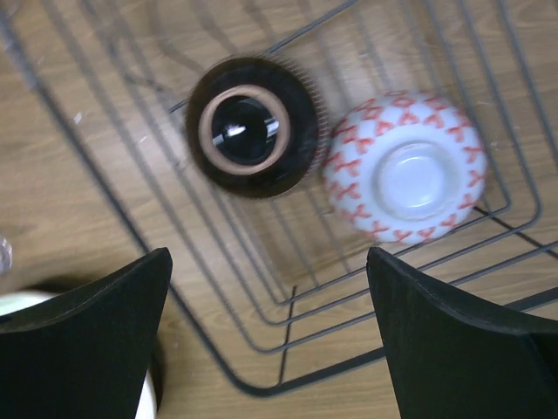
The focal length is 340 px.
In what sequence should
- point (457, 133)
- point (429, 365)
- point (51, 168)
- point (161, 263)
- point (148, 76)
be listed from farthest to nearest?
point (51, 168) → point (148, 76) → point (457, 133) → point (161, 263) → point (429, 365)

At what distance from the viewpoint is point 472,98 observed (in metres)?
0.271

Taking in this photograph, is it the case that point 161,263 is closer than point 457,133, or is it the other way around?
point 161,263

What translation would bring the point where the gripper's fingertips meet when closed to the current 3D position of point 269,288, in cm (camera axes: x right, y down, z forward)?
(-0.5, 5.5, 18.3)

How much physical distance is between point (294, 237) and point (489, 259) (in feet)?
0.573

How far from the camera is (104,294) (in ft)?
0.309

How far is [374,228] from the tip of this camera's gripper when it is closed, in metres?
0.116

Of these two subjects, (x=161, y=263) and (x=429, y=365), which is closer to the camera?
(x=429, y=365)

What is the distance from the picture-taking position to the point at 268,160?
218mm

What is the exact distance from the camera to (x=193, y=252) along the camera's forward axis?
13.08 inches

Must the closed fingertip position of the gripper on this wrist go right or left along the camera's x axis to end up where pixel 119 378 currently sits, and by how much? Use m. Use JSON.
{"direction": "left", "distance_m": 0.043}

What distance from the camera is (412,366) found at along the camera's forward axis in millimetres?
98

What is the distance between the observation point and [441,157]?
0.706ft

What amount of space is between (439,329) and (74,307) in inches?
3.54

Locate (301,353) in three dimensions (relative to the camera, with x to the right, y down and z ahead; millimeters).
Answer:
(20, 144, 347)

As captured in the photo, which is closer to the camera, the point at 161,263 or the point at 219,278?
the point at 161,263

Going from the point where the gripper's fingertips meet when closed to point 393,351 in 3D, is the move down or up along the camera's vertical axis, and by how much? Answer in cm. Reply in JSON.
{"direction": "down", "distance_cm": 2.7}

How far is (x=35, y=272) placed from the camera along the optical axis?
36.0 cm

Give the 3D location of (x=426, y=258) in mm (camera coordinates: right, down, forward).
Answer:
(131, 43, 308)

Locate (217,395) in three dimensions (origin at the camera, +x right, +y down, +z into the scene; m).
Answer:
(-0.070, 0.202, 0.372)

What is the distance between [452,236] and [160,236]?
0.887 feet

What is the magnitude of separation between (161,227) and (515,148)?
318 millimetres

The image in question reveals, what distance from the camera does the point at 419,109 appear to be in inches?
8.57

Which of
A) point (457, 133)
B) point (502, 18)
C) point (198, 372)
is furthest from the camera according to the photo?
point (198, 372)

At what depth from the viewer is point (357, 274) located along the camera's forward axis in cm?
31.9

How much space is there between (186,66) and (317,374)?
0.262 meters

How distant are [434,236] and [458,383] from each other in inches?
7.04
